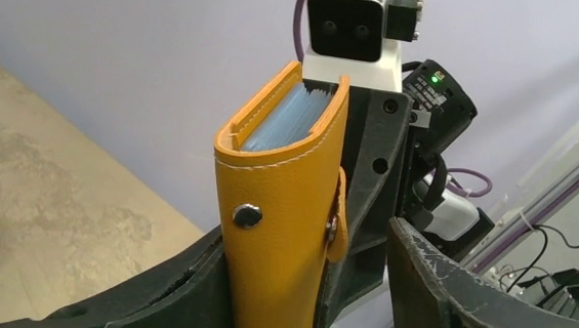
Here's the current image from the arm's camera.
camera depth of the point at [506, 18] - 706 mm
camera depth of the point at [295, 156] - 104 mm
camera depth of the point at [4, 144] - 699 mm
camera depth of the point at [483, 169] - 792 mm
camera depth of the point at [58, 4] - 804 mm
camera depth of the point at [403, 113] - 219 mm
